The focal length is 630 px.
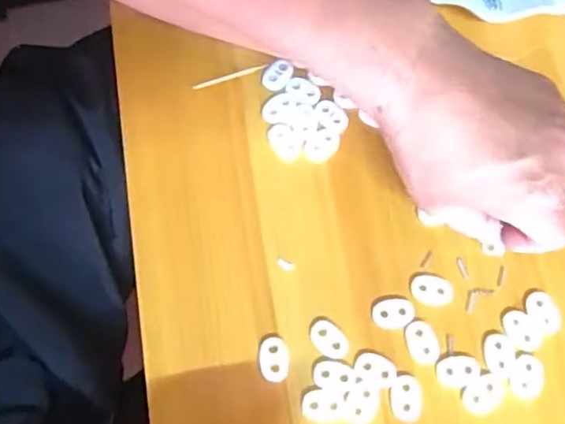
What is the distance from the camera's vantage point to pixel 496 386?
345mm

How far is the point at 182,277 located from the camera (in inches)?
14.44

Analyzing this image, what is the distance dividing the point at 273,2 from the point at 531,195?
0.15 metres

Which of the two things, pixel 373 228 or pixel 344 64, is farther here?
pixel 373 228

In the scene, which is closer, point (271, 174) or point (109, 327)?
point (271, 174)

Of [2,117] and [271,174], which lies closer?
[271,174]

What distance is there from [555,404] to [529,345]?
33 millimetres

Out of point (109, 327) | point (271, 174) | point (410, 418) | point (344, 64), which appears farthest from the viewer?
point (109, 327)

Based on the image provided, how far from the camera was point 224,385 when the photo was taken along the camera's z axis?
0.34 m

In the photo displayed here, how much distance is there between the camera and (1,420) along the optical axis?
0.40m

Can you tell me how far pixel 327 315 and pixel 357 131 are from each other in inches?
4.54

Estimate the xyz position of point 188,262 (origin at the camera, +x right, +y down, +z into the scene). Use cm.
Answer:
(-5.5, 3.0, 37.1)

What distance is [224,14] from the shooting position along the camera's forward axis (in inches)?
11.99

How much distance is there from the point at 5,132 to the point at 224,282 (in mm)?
207

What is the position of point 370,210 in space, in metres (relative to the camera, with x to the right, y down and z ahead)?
(0.052, -0.001, 0.376)

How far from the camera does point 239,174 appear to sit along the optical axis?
38.6cm

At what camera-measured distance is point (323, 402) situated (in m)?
0.34

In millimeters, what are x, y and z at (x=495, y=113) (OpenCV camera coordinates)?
(98, -46, 293)

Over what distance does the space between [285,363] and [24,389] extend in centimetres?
18.4

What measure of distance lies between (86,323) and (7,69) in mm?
203

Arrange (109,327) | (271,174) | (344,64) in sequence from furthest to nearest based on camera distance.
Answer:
(109,327) → (271,174) → (344,64)

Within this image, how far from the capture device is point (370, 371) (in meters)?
0.35

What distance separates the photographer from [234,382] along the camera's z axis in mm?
344
